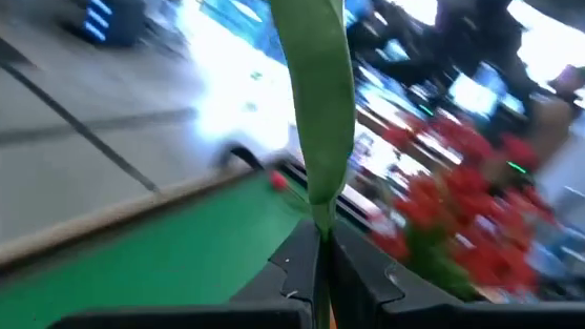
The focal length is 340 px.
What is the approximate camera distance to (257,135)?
3.239 meters

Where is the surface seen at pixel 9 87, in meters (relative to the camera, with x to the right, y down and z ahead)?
(-1.694, -0.459, 2.025)

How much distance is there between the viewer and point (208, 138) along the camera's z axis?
2.737 meters

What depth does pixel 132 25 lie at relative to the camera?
3314 millimetres

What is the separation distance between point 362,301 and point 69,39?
368.8 cm

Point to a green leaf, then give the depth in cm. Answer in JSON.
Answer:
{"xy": [313, 79], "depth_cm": 9.0}

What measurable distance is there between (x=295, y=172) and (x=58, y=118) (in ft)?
5.981

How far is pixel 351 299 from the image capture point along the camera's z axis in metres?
0.074

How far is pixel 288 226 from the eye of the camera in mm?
704

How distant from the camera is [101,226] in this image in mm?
457

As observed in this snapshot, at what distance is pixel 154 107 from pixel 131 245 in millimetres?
2463

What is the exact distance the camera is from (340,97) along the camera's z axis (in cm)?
9.1

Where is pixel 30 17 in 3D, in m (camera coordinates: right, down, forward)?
(-2.268, -1.274, 2.952)

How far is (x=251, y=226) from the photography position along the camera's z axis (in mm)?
645

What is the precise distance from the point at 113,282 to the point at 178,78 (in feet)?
10.898

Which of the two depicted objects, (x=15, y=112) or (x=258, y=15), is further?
(x=258, y=15)

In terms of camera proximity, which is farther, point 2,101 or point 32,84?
point 32,84

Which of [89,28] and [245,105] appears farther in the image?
[245,105]
